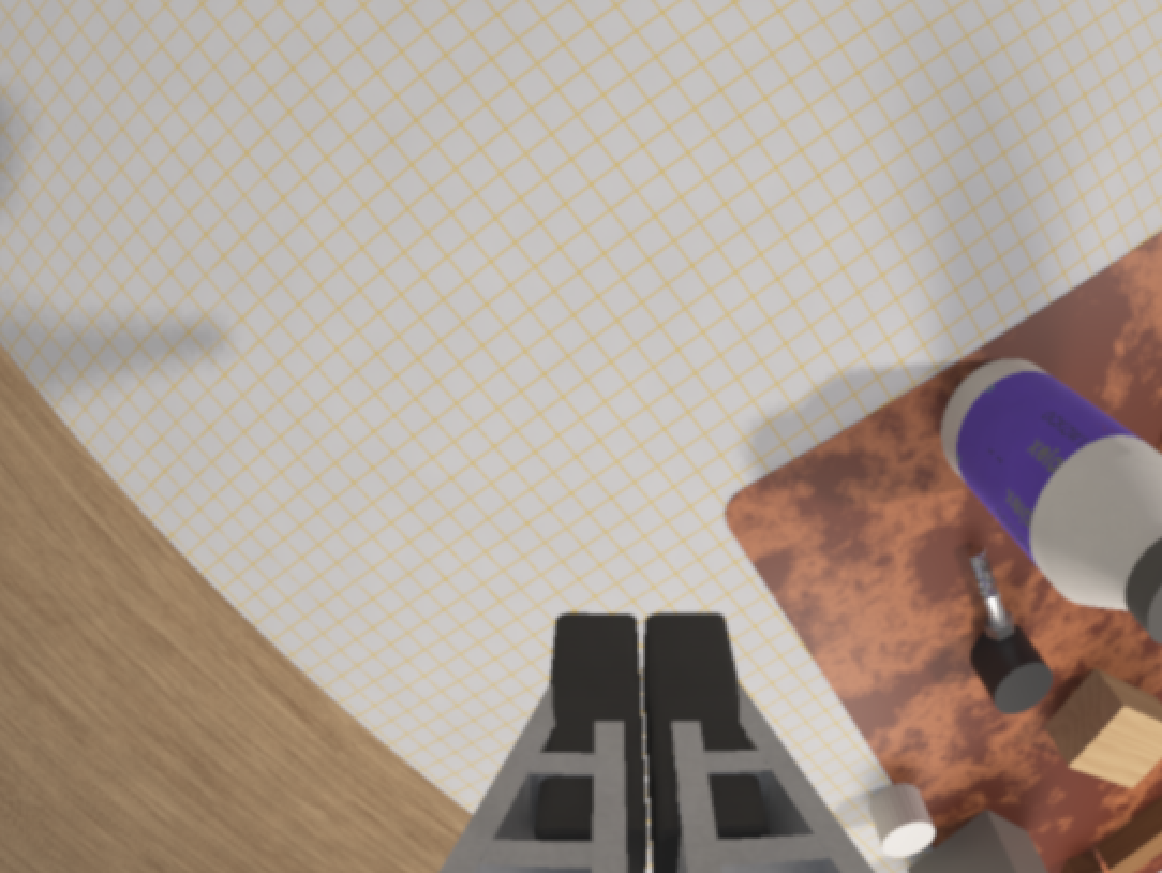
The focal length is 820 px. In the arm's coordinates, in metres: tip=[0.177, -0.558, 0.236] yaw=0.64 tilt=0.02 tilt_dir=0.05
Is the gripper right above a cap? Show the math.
Cap: pixel (901, 820)
Where the gripper would land: (610, 306)
Gap right in the picture ≈ 0.146 m
Gap up in the picture ≈ -0.248 m
Picture right, in the arm's axes = (cos(yaw), sin(yaw)) = (cos(0.64), sin(0.64)) = (0.802, 0.597)
Picture up, in the arm's axes = (-sin(yaw), cos(yaw)) = (-0.597, 0.802)
Move = gap right × picture right + gap up × picture up = 0.146 × (0.802, 0.597) + (-0.248) × (-0.597, 0.802) = (0.265, -0.112) m
New position = tip + move = (0.177, -0.558) + (0.265, -0.112) = (0.442, -0.670) m
Length of the move = √(0.265² + (-0.112)²) = 0.288 m
Lined up (within 0.02 m)? 0.288 ≥ 0.02, so no
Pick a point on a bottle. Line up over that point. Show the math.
Bottle: pixel (1083, 498)
Where the gripper would land: (610, 306)
Gap right in the picture ≈ 0.137 m
Gap up in the picture ≈ -0.031 m
Picture right, in the arm's axes = (cos(yaw), sin(yaw)) = (cos(0.64), sin(0.64)) = (0.802, 0.597)
Picture up, in the arm's axes = (-sin(yaw), cos(yaw)) = (-0.597, 0.802)
Move = gap right × picture right + gap up × picture up = 0.137 × (0.802, 0.597) + (-0.031) × (-0.597, 0.802) = (0.128, 0.057) m
New position = tip + move = (0.177, -0.558) + (0.128, 0.057) = (0.305, -0.501) m
Length of the move = √(0.128² + 0.057²) = 0.140 m
Already lined up (within 0.02 m)? 0.140 ≥ 0.02, so no
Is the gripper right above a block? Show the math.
Block: pixel (1113, 730)
Where the gripper would land: (610, 306)
Gap right in the picture ≈ 0.250 m
Gap up in the picture ≈ -0.197 m
Picture right, in the arm's axes = (cos(yaw), sin(yaw)) = (cos(0.64), sin(0.64)) = (0.802, 0.597)
Picture up, in the arm's axes = (-sin(yaw), cos(yaw)) = (-0.597, 0.802)
Move = gap right × picture right + gap up × picture up = 0.250 × (0.802, 0.597) + (-0.197) × (-0.597, 0.802) = (0.318, -0.009) m
New position = tip + move = (0.177, -0.558) + (0.318, -0.009) = (0.495, -0.567) m
Length of the move = √(0.318² + (-0.009)²) = 0.318 m
Lined up (within 0.02 m)? 0.318 ≥ 0.02, so no
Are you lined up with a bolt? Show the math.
Bolt: pixel (991, 597)
Where the gripper would land: (610, 306)
Gap right in the picture ≈ 0.165 m
Gap up in the picture ≈ -0.122 m
Picture right, in the arm's axes = (cos(yaw), sin(yaw)) = (cos(0.64), sin(0.64)) = (0.802, 0.597)
Picture up, in the arm's axes = (-sin(yaw), cos(yaw)) = (-0.597, 0.802)
Move = gap right × picture right + gap up × picture up = 0.165 × (0.802, 0.597) + (-0.122) × (-0.597, 0.802) = (0.205, 0.001) m
New position = tip + move = (0.177, -0.558) + (0.205, 0.001) = (0.382, -0.557) m
Length of the move = √(0.205² + 0.001²) = 0.205 m
Lined up (within 0.02 m)? 0.205 ≥ 0.02, so no
